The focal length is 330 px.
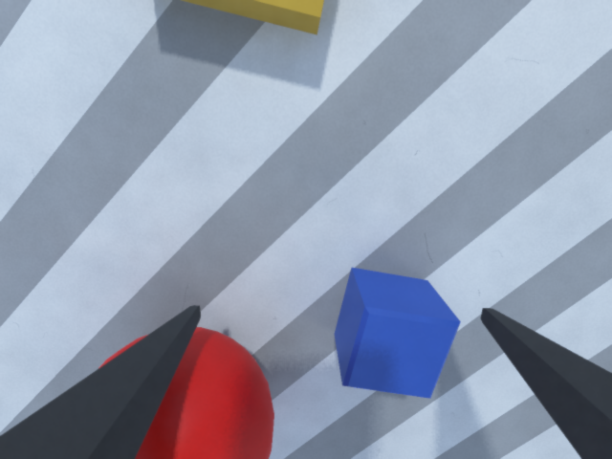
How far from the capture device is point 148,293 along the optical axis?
0.13 meters

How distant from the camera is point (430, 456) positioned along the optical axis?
0.17 metres

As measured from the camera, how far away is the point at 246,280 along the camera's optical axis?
5.21 inches

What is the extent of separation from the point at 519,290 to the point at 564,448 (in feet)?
0.32

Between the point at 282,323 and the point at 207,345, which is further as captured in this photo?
the point at 282,323

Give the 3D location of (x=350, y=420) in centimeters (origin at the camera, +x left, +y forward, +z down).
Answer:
(-2.1, 15.7, 9.2)

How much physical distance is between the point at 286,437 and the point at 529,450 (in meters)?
0.12

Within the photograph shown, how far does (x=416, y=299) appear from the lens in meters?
0.11

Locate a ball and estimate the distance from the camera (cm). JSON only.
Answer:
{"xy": [211, 404], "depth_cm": 9.2}

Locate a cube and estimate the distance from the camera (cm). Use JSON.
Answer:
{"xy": [393, 334], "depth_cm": 10.4}

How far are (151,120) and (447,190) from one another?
0.11 metres

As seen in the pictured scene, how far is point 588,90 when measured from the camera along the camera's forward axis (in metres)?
0.11

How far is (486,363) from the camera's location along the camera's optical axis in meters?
0.15

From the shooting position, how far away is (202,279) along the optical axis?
0.13 meters

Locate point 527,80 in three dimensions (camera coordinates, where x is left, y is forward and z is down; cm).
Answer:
(-7.5, 11.0, -5.0)

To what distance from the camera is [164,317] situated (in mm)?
137

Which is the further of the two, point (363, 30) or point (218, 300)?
point (218, 300)

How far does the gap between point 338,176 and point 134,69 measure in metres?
0.08
